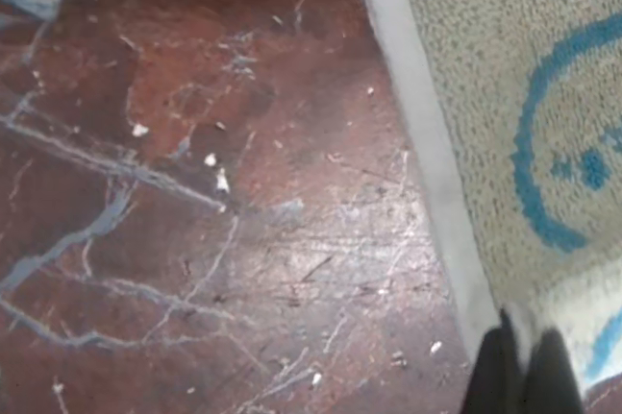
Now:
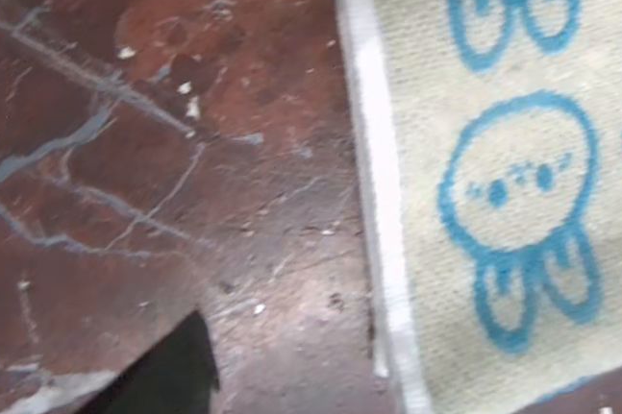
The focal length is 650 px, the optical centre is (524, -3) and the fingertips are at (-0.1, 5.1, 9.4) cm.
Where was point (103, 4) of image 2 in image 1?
[105, 79]
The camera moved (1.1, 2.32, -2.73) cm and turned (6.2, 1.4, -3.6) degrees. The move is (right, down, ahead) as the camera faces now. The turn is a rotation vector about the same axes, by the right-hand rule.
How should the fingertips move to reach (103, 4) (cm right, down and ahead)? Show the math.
In image 1: (105, 79)
Lens distortion: small
Without the rotation = (105, 79) rotated by (-6.2, -1.4, 3.6) degrees = (68, 125)
Shift in y = 125 - 4 = 121 px
Pixels from centre = 125 - (-3) = 128 px
Depth = (focal length × move down - pixels from centre × move ahead) / shift = (650 × 2.32 - 128 × (-2.73)) / 121 = (1508 - (-349.44)) / 121 = 1857.44 / 121 = 15.4 cm
Right of the camera = (x - centre x) × depth / focal length = (103 - 524) × 15.4 / 650 = -10.0 cm
Down from the camera = (y - centre y) × depth / focal length = (4 - (-3)) × 15.4 / 650 = 0.2 cm
From the fingertips = (right, down, depth) - fingertips = (-10.0, 0.2, 15.4) - (-0.1, 5.1, 9.4) = (-9.9, -4.9, 6.0) cm
Between the fingers? no
